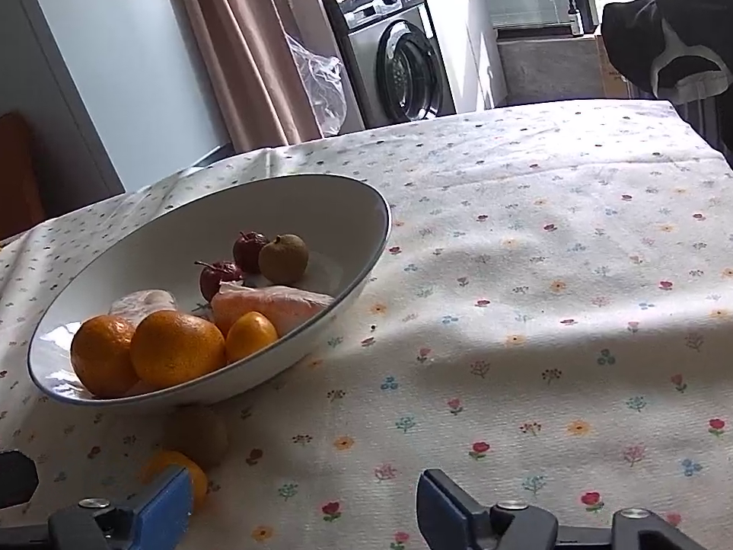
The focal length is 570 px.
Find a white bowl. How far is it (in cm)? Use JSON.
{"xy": [339, 215], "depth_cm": 31.2}
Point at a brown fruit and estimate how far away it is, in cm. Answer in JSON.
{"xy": [285, 259], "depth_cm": 30.0}
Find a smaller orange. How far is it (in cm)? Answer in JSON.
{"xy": [250, 331], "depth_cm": 24.1}
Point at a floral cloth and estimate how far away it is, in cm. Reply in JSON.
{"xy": [584, 324], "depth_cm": 21.2}
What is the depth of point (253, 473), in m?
0.217
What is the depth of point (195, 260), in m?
0.361
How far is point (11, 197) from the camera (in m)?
1.066
